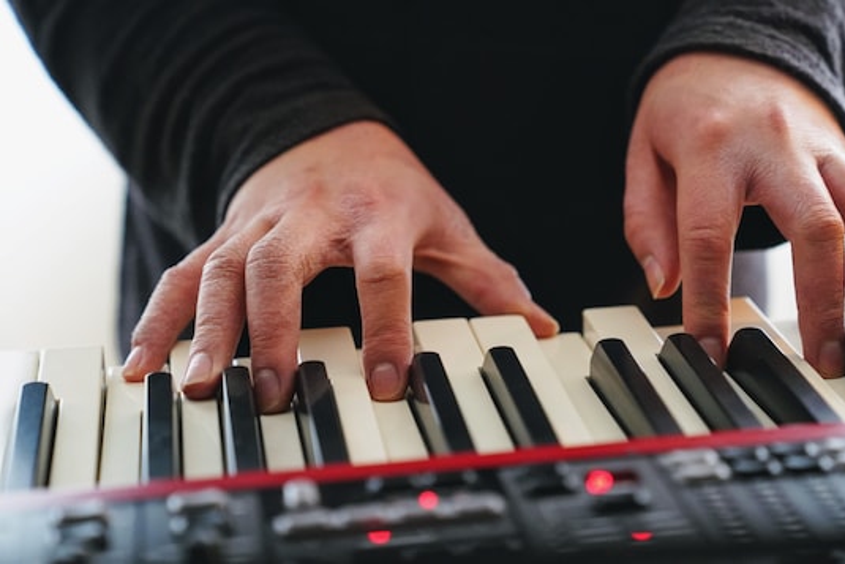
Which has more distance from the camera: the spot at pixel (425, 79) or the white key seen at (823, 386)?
The spot at pixel (425, 79).

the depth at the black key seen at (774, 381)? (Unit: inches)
28.4 in.

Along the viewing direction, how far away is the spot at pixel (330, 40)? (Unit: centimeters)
97.4 cm.

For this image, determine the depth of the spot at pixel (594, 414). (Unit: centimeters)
71.9 cm.

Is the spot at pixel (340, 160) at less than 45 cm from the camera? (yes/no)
No.

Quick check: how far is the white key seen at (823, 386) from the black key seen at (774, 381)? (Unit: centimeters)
2.1 cm.

